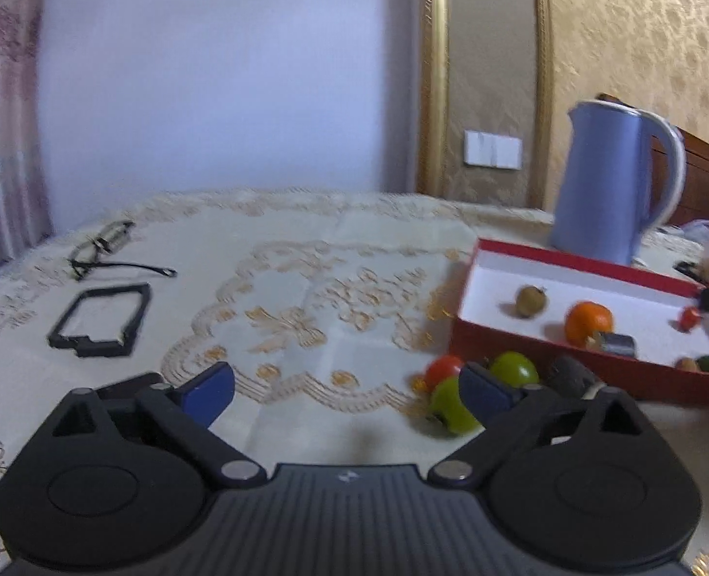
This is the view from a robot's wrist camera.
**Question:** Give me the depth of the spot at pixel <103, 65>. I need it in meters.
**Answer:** 0.744 m

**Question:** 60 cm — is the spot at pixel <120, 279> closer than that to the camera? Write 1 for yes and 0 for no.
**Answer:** 1

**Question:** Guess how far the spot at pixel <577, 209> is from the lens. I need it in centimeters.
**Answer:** 43.8 cm

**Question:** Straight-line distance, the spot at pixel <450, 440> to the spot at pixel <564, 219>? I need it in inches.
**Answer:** 16.5 in

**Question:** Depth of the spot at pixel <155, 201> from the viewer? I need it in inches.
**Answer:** 26.5 in

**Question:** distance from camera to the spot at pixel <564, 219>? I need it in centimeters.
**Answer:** 46.5 cm

